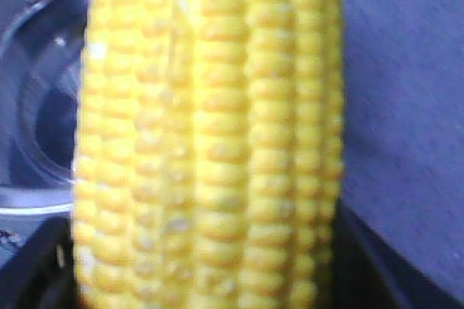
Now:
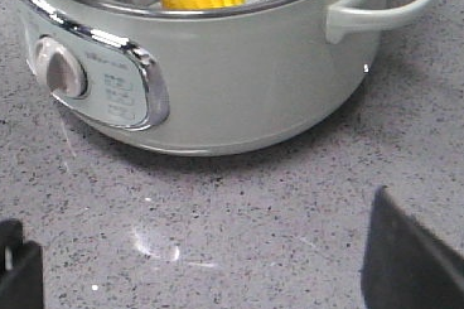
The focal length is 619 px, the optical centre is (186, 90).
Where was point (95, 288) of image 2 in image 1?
out of view
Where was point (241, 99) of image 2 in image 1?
hidden
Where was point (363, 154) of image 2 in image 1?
hidden
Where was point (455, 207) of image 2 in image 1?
out of view
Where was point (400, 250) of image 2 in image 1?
on the gripper
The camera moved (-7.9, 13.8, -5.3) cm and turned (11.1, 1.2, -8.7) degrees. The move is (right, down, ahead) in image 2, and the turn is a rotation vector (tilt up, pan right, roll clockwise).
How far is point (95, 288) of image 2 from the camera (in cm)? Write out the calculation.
Same point in image 1: out of view, so can't triangulate
Estimated depth ≈ 35.7 cm
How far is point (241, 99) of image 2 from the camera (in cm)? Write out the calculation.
Same point in image 1: hidden, so can't triangulate
Estimated depth ≈ 34.9 cm
